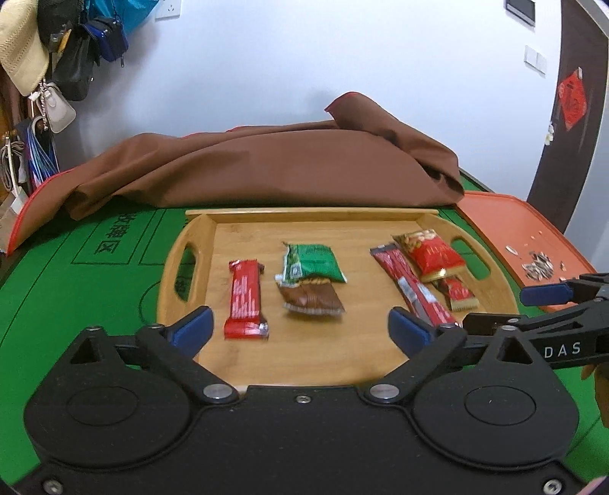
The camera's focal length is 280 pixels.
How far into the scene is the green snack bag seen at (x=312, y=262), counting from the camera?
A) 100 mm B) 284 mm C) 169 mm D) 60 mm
B
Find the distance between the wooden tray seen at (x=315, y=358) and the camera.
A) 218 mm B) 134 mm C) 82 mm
A
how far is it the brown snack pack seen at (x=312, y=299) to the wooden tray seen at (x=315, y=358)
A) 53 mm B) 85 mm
A
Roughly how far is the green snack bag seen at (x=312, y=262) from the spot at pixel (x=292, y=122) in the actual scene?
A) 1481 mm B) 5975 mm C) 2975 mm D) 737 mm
D
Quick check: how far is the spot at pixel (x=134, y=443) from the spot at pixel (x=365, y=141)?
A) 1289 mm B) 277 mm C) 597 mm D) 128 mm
C
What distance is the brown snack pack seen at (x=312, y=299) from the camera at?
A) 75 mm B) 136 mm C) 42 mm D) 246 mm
D
